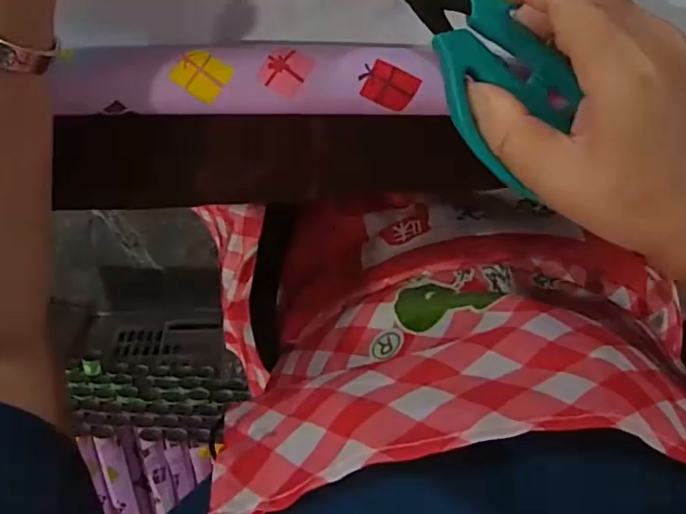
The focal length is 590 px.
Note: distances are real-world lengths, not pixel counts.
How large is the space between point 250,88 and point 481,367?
0.145 m

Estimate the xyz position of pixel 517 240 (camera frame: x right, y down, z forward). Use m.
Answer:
(0.113, -0.009, 0.373)

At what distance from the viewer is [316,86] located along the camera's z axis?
23.7 centimetres

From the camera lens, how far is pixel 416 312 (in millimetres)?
305

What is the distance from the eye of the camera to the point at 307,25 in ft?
0.815

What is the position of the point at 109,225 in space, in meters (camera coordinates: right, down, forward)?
(-0.456, -0.053, 1.090)

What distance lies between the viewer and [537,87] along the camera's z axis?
22.2 centimetres

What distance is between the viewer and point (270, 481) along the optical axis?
8.05 inches

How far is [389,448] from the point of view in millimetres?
180

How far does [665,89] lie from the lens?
0.562ft

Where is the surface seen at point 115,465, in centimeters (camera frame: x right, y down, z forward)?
(-26.3, 25.7, 63.5)

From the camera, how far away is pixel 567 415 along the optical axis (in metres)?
0.170

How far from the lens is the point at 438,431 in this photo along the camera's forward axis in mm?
180

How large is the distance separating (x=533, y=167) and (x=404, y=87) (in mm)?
70
